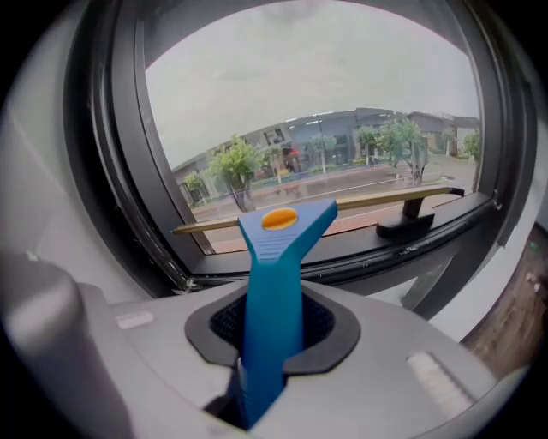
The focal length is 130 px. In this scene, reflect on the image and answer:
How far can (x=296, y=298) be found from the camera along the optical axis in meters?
0.07

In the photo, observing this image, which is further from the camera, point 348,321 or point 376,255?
point 376,255

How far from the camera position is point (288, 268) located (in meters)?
0.07

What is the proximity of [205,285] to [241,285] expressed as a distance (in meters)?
0.17

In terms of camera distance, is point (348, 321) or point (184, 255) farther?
point (184, 255)

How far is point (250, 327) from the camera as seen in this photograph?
6.6 centimetres

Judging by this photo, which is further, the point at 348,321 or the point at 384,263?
the point at 384,263

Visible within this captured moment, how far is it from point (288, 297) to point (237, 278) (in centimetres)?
14.9

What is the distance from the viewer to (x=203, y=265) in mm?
230

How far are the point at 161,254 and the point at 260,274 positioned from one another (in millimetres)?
207

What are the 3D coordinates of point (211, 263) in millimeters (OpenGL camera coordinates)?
(-129, -94, -231)

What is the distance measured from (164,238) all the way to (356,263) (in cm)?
30.2

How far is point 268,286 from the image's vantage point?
7.1 centimetres

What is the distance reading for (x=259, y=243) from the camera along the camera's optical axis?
0.09m

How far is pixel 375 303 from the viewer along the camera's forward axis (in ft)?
0.17

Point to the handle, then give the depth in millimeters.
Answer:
(274,292), 70 millimeters

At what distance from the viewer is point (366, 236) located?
185 millimetres

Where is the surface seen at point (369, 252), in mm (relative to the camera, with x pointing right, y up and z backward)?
(136, -53, -162)
